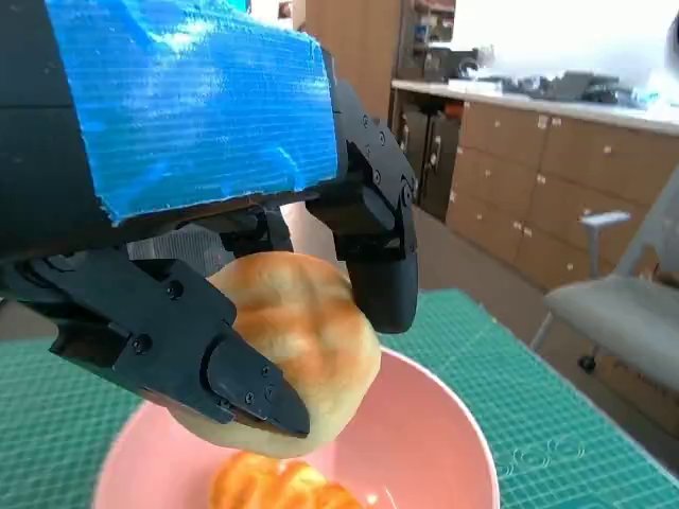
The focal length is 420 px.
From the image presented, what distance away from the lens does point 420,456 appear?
0.268 metres

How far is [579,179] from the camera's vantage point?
69.29 inches

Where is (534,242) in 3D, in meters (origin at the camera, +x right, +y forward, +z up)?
(0.953, 2.014, 0.072)

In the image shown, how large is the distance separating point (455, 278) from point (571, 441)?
1.769 meters

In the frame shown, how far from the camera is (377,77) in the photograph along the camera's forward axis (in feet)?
10.921

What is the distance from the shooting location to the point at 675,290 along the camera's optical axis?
1.208m

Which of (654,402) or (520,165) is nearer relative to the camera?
(654,402)

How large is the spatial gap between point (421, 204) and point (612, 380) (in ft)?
6.000

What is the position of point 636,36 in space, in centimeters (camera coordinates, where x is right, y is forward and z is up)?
(130.4, 180.5, 96.7)

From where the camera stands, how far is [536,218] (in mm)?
1989

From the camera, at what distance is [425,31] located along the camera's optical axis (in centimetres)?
319.3

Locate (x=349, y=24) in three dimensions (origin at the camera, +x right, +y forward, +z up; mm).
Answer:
(90, 3272, 1840)

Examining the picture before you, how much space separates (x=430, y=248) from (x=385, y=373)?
2.158m

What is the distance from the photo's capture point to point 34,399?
360 millimetres

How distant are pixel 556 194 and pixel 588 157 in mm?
213

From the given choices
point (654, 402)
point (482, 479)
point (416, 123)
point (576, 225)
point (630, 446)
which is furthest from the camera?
point (416, 123)

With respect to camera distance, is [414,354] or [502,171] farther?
[502,171]

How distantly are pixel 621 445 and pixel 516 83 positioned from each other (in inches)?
96.93

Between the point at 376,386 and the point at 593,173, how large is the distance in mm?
1793

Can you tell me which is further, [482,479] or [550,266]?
[550,266]

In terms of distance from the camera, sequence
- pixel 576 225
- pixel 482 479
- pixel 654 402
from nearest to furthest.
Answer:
pixel 482 479
pixel 654 402
pixel 576 225

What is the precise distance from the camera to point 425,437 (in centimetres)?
26.9

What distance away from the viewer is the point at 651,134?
1.480 m
